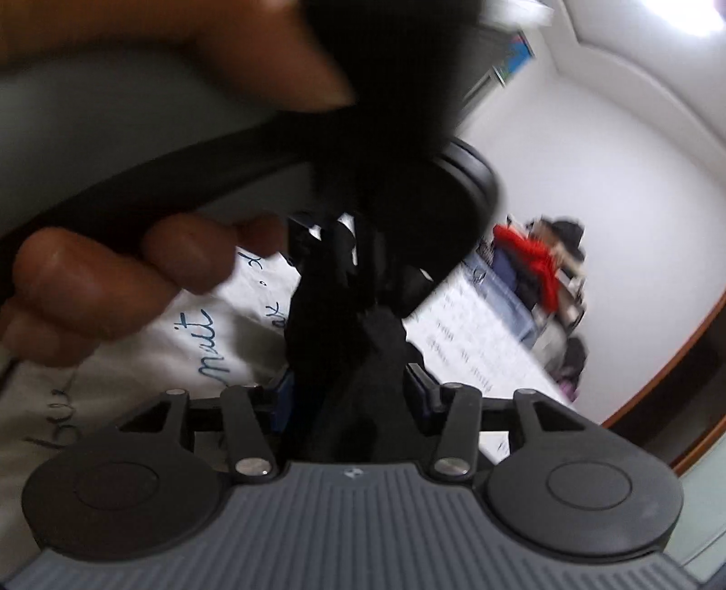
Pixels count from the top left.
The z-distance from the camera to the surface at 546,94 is 2.81 m.
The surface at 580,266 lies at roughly 2.31 m from the camera.
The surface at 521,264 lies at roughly 2.09 m from the camera.
